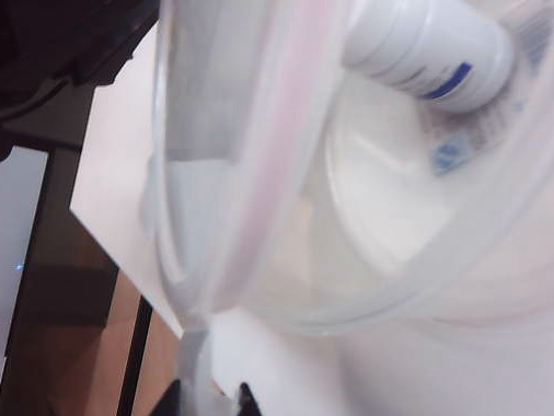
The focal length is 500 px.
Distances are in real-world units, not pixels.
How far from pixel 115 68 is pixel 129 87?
12.41 inches

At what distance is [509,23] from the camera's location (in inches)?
6.52

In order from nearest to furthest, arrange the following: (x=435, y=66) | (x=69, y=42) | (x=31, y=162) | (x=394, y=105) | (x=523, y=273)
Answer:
(x=435, y=66) < (x=523, y=273) < (x=69, y=42) < (x=394, y=105) < (x=31, y=162)

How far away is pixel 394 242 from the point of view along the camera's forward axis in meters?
0.194

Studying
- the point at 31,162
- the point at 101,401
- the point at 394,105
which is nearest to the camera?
the point at 394,105

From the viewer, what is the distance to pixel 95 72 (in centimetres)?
22.1

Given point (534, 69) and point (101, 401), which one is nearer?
point (534, 69)

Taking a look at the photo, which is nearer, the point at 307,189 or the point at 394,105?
the point at 394,105

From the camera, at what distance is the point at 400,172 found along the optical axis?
7.73 inches

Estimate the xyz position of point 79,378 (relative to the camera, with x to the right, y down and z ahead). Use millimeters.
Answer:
(-1158, 996, 2916)

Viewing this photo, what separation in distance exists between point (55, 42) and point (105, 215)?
1.227ft

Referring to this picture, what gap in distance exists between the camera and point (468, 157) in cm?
17.2

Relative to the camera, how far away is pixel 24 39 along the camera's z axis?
178 mm

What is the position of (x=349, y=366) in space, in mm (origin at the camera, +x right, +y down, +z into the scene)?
(29, 64, 206)

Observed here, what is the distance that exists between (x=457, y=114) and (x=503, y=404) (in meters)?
0.095

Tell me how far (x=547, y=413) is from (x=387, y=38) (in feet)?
0.361

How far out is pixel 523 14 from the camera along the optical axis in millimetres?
162

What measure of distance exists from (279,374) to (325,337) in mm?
38

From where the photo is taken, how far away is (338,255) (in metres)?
0.219

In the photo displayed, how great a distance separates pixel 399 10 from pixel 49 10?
12.9cm

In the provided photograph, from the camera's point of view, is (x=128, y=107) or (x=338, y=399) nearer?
(x=338, y=399)

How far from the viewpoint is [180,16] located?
0.659 ft

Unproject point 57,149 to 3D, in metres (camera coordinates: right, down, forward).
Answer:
(-0.584, -0.156, 1.300)
